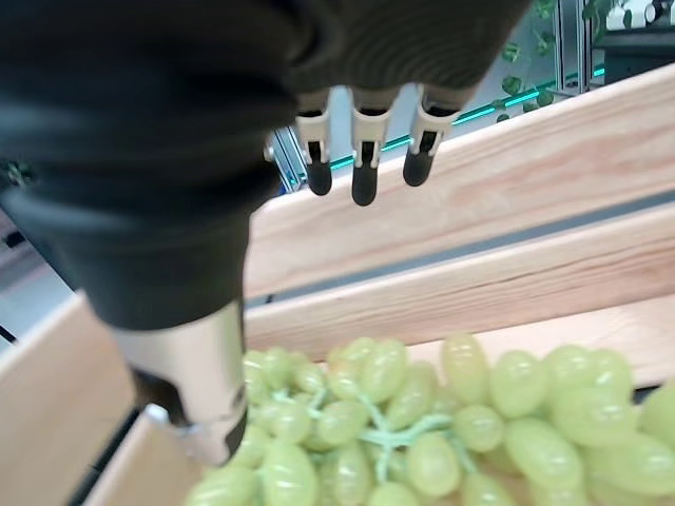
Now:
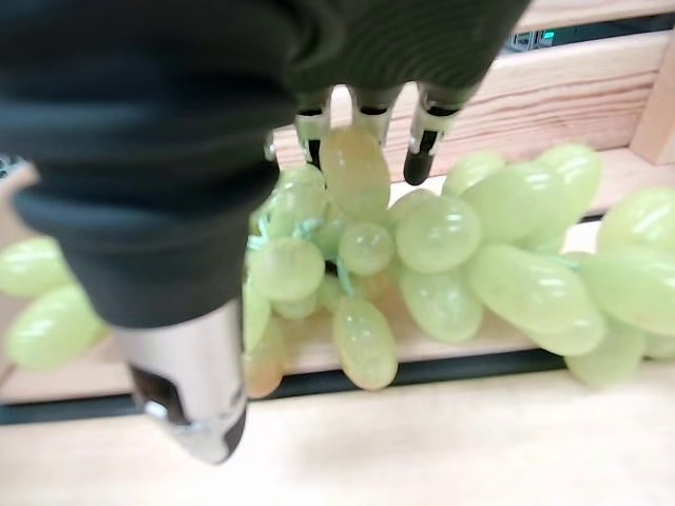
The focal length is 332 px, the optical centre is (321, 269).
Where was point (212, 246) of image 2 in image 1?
on the gripper
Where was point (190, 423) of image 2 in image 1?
on the gripper
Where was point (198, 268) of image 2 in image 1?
on the gripper
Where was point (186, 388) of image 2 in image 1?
on the gripper
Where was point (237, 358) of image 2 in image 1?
on the gripper
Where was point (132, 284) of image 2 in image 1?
on the gripper
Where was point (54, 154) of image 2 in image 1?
on the gripper
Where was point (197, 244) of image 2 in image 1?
on the gripper
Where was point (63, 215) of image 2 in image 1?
on the gripper
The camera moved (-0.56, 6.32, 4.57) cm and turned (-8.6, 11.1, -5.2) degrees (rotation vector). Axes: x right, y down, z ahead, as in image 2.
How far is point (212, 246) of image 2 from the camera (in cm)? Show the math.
In image 1: it moves with the camera, so can't triangulate
Depth: about 5.6 cm
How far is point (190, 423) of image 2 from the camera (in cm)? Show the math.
In image 1: it moves with the camera, so can't triangulate
Depth: about 7.2 cm
